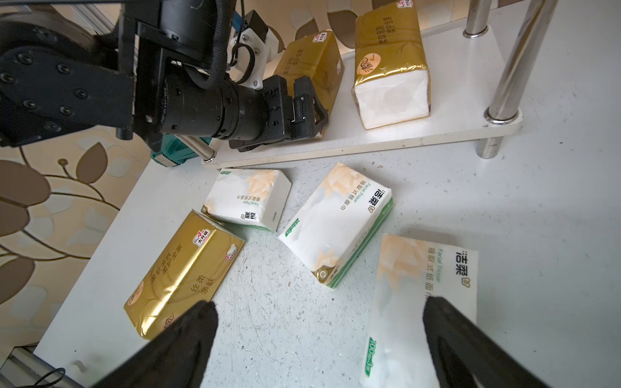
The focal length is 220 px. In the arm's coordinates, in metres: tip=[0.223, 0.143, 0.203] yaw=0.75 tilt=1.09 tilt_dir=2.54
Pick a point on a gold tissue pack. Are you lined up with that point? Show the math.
Gold tissue pack: pixel (182, 280)
Where the gripper would land if it went straight down: (374, 331)
Error right in the image ≈ -0.255 m
Error up in the image ≈ 0.057 m
Image right, in the arm's axes = (cos(yaw), sin(yaw)) = (cos(0.75), sin(0.75)) = (0.732, 0.682)
Image up, in the arm's axes = (-sin(yaw), cos(yaw)) = (-0.682, 0.732)
Move = error right × image right + error up × image up = -0.255 × (0.732, 0.682) + 0.057 × (-0.682, 0.732) = (-0.226, -0.132) m
Goal = tip + move = (0.223, 0.143) + (-0.226, -0.132) = (-0.003, 0.011) m
Distance to move = √((-0.226)² + (-0.132)²) = 0.262 m
Lined up (within 0.02 m)? 0.262 ≥ 0.02, so no
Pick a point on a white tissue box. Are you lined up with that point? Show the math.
White tissue box: pixel (333, 227)
Where the gripper would land if it went straight down: (374, 331)
Error right in the image ≈ -0.036 m
Error up in the image ≈ 0.106 m
Image right, in the arm's axes = (cos(yaw), sin(yaw)) = (cos(0.75), sin(0.75)) = (0.732, 0.682)
Image up, in the arm's axes = (-sin(yaw), cos(yaw)) = (-0.682, 0.732)
Move = error right × image right + error up × image up = -0.036 × (0.732, 0.682) + 0.106 × (-0.682, 0.732) = (-0.099, 0.053) m
Goal = tip + move = (0.223, 0.143) + (-0.099, 0.053) = (0.124, 0.196) m
Distance to move = √((-0.099)² + 0.053²) = 0.112 m
Lined up (within 0.02 m)? 0.112 ≥ 0.02, so no
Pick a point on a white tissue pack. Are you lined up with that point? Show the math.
White tissue pack: pixel (246, 197)
Where the gripper would land if it went straight down: (374, 331)
Error right in the image ≈ -0.180 m
Error up in the image ≈ 0.177 m
Image right, in the arm's axes = (cos(yaw), sin(yaw)) = (cos(0.75), sin(0.75)) = (0.732, 0.682)
Image up, in the arm's axes = (-sin(yaw), cos(yaw)) = (-0.682, 0.732)
Move = error right × image right + error up × image up = -0.180 × (0.732, 0.682) + 0.177 × (-0.682, 0.732) = (-0.252, 0.007) m
Goal = tip + move = (0.223, 0.143) + (-0.252, 0.007) = (-0.029, 0.150) m
Distance to move = √((-0.252)² + 0.007²) = 0.252 m
Lined up (within 0.02 m)? 0.252 ≥ 0.02, so no
